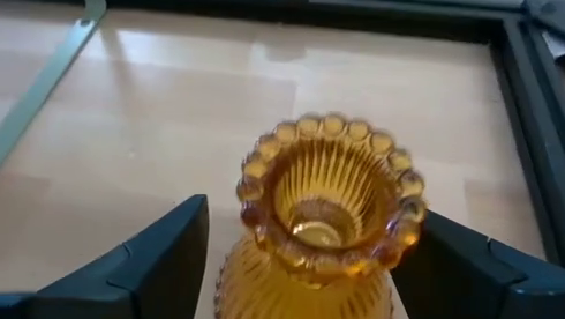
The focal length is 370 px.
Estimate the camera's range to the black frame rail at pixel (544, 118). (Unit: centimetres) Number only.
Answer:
18.8
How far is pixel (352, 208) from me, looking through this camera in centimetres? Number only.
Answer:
8.9
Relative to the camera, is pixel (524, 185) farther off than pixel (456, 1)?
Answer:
no
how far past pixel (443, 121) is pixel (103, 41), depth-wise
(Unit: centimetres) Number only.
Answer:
3.6
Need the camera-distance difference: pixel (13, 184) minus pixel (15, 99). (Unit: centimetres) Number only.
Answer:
-3.2
